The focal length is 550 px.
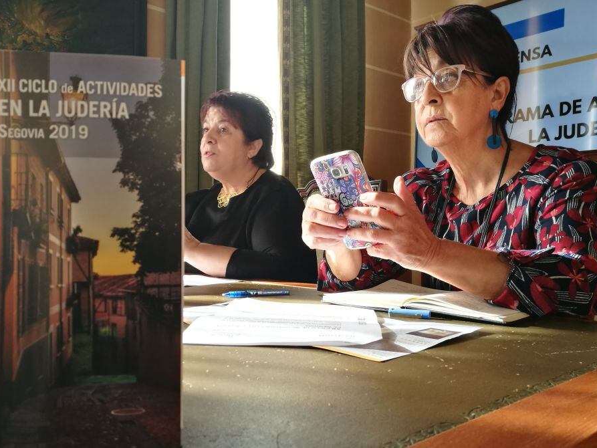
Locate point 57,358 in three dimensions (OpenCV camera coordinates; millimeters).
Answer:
(-137, 76, 306)

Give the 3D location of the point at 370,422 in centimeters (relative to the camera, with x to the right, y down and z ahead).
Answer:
(5, 14, 39)

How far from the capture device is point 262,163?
7.51 feet

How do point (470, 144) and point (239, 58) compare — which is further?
point (239, 58)

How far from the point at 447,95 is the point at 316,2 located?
267cm

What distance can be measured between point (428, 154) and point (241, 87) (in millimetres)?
1569

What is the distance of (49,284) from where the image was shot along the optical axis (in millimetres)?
302

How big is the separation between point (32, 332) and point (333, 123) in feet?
11.9

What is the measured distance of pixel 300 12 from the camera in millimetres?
3685

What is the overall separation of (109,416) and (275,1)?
371 centimetres

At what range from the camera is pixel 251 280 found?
148 centimetres

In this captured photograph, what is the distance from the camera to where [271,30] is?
367 centimetres

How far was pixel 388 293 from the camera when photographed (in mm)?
1024

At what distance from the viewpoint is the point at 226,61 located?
128 inches

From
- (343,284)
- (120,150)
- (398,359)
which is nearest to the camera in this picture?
(120,150)

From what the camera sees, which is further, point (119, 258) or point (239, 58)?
point (239, 58)

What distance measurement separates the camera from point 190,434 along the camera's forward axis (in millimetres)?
360

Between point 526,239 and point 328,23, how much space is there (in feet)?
9.86

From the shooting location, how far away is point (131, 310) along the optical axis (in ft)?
1.03

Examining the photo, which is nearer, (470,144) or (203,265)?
(470,144)

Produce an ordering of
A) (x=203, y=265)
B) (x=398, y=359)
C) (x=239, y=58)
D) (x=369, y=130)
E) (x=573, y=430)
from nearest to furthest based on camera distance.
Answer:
(x=573, y=430) < (x=398, y=359) < (x=203, y=265) < (x=239, y=58) < (x=369, y=130)

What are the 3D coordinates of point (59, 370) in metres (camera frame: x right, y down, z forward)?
(-0.14, 0.08, 0.31)

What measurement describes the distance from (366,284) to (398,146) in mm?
3330
